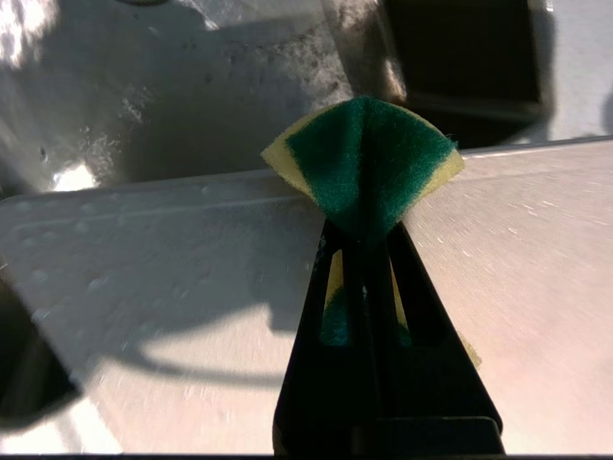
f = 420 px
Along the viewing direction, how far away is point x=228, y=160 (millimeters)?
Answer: 499 mm
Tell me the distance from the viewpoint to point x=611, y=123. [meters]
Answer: 0.434 m
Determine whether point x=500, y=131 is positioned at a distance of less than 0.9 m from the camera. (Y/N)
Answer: Y
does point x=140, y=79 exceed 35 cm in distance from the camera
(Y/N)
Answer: Y
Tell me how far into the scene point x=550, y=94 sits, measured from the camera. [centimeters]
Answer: 39.5 cm
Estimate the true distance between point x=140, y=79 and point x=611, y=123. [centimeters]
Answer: 51.0 cm
